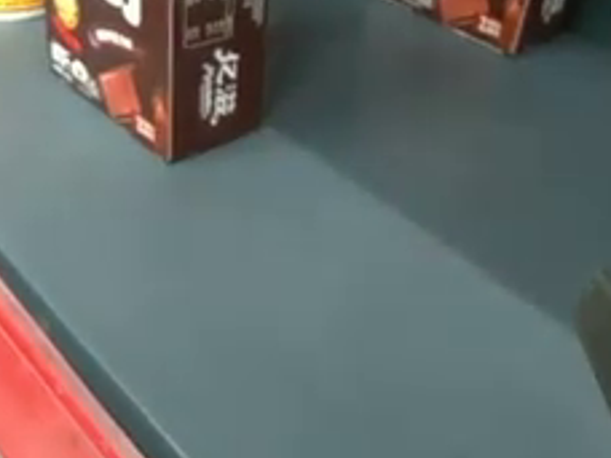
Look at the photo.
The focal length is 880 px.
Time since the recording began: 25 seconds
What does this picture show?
It shows dark brown printed boxes on a blue-grey surface with a red edge at the lower left.
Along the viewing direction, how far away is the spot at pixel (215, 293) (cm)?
27.3 cm.
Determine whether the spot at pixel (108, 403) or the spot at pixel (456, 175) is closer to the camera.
The spot at pixel (108, 403).
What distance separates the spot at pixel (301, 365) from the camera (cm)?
25.2 cm.
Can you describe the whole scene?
A flat blue-grey surface fills most of the view, with a dark brown box bearing white lettering standing near the top left and part of a similar box at the top right. A red strip runs along the lower left edge, and a shadow falls across the right side of the surface. A bit of a yellowish object shows in the top left corner, and a dark shape intrudes at the right edge.
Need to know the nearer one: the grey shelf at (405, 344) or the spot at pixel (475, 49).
The grey shelf at (405, 344).
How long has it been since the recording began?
25 seconds
